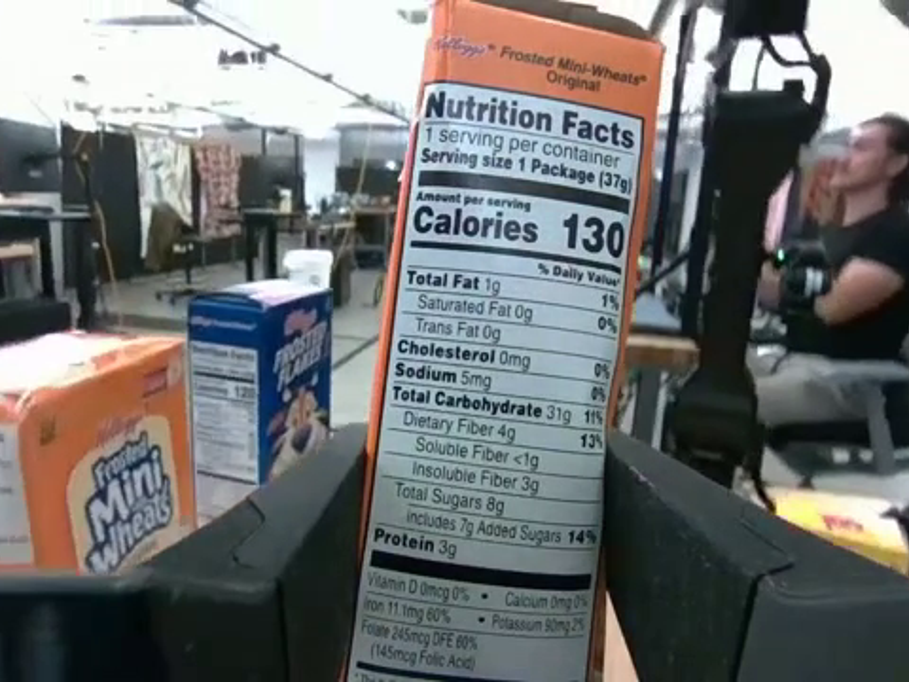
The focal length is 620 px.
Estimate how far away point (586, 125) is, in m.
0.095
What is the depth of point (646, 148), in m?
0.096
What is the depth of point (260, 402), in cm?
28.2
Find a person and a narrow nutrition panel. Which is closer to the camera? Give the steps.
Person: pixel (849, 266), depth ≈ 177.2 cm
Narrow nutrition panel: pixel (508, 323), depth ≈ 9.1 cm
Comparison: 9.1 < 177.2
Closer: narrow nutrition panel
